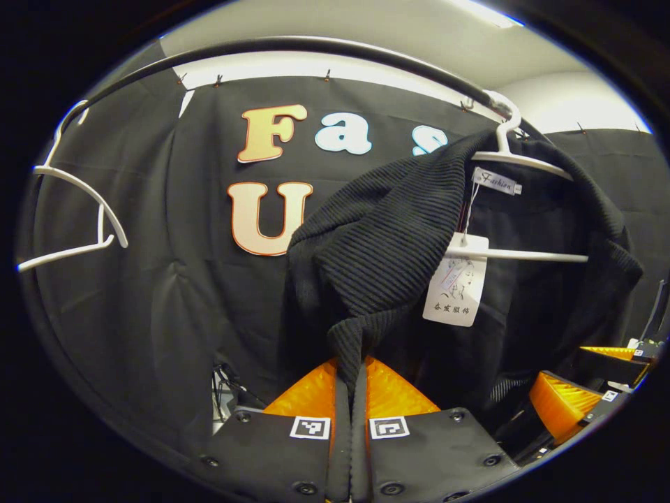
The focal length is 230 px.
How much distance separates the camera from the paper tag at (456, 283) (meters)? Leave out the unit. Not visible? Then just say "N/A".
0.168
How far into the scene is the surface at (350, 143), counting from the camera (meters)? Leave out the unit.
0.803
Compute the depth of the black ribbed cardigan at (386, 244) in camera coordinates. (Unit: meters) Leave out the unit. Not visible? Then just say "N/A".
0.126
